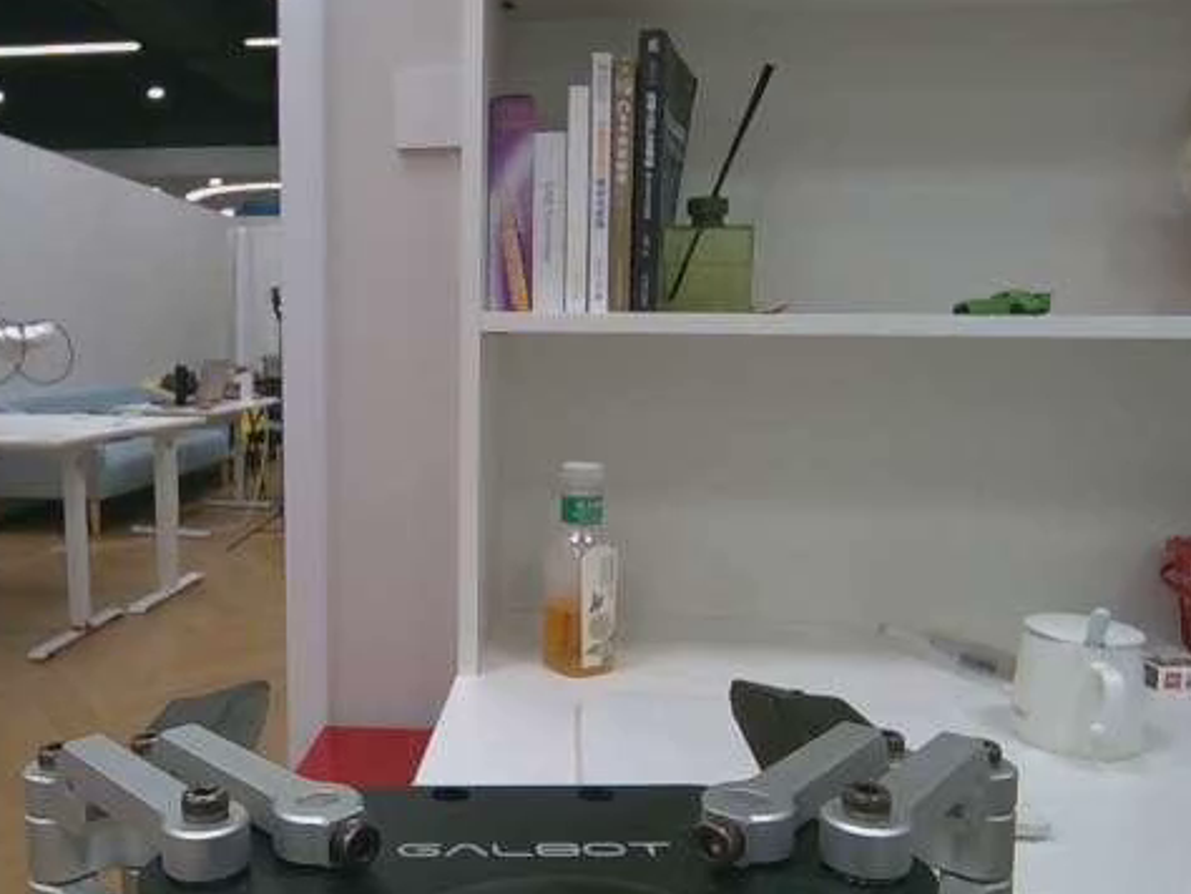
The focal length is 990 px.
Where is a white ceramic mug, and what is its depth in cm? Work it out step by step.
Position in the image: (1081, 671)
Endpoints: (1079, 616), (1079, 754)
Span in pixels = 754 - 616 = 138 px
Physical span ≈ 11.0 cm
Distance from the camera = focal length * physical span / span in pixels = 990 * 11.0 / 138 = 78.9 cm
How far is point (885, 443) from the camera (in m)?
1.104
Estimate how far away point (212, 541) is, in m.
4.964
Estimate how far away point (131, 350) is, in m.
5.878
